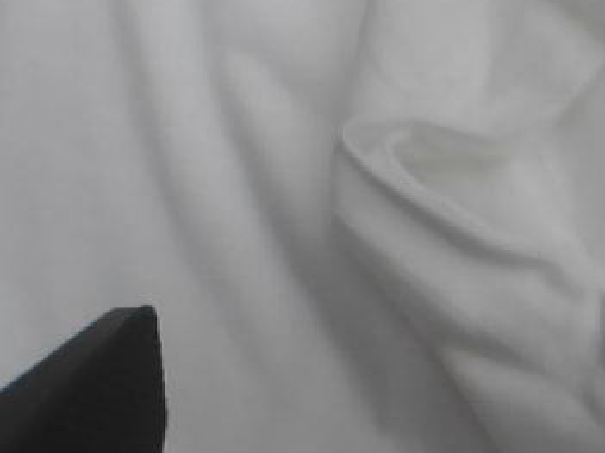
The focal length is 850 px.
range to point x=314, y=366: 224 millimeters
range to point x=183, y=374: 236 millimeters
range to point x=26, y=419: 94 millimeters
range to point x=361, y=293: 222 millimeters
